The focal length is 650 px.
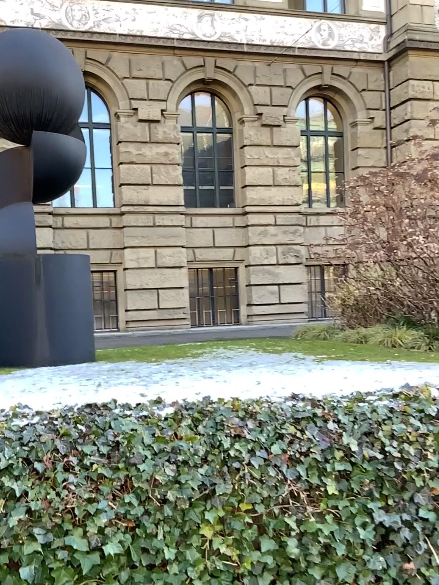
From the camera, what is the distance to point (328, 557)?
8.52 feet

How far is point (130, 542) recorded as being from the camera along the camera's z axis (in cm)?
235

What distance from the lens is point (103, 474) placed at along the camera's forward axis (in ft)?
7.93

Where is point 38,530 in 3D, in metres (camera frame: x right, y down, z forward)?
(-0.63, 0.83, 2.25)

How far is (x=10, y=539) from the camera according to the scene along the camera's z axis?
2216 mm

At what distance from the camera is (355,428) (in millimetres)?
2903

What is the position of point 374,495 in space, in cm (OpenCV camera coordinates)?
(64, 85, 273)

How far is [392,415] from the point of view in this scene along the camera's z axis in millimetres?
3029

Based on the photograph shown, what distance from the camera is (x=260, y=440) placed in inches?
106

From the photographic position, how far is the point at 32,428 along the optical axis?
263cm

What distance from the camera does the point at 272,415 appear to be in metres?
2.88

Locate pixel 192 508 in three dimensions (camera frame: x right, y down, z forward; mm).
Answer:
(-102, 820, 2460)
